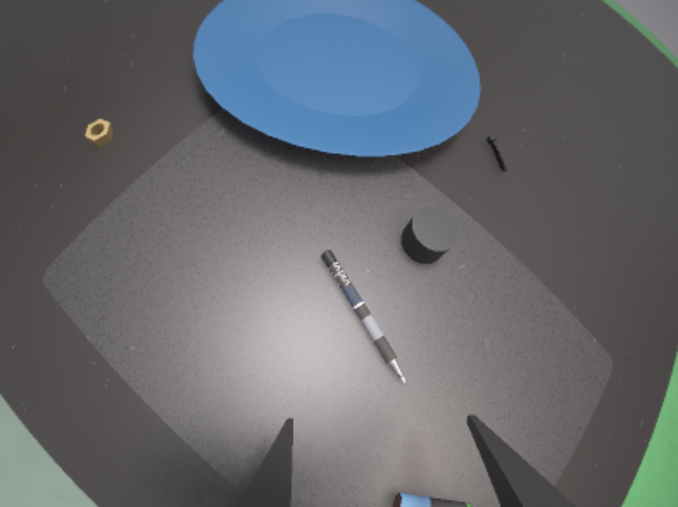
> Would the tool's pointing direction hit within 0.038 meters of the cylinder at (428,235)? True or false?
False
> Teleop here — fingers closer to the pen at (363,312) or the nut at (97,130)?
pen
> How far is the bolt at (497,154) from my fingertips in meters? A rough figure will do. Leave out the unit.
0.25
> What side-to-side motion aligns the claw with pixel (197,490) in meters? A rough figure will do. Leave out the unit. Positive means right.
-0.10
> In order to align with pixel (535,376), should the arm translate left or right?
right
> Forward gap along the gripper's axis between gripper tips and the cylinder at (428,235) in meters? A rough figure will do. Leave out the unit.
0.11
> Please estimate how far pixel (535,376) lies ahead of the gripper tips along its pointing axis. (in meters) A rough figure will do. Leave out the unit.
0.07
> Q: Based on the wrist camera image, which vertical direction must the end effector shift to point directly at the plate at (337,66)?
up
